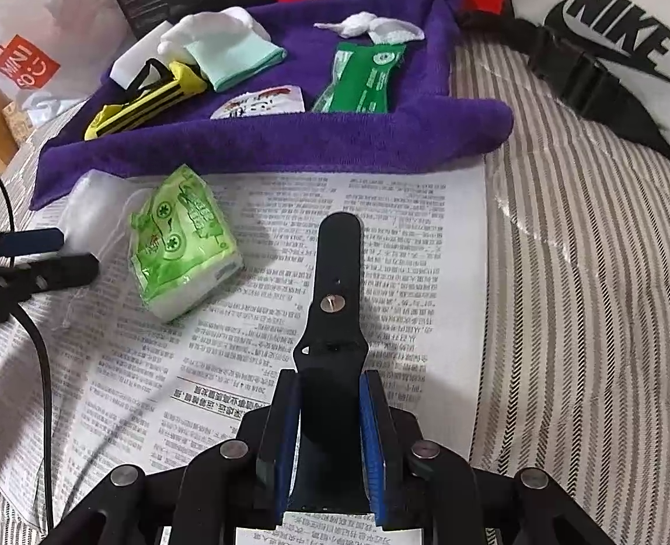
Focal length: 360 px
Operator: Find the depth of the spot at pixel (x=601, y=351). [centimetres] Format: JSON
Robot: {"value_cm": 12.4}
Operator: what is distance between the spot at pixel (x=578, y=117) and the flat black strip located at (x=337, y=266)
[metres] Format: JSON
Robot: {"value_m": 0.210}
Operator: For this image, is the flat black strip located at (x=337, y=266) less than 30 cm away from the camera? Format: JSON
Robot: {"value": true}
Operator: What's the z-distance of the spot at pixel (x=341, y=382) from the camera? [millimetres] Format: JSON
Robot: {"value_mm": 122}
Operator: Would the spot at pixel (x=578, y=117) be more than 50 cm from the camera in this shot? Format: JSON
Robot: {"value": false}
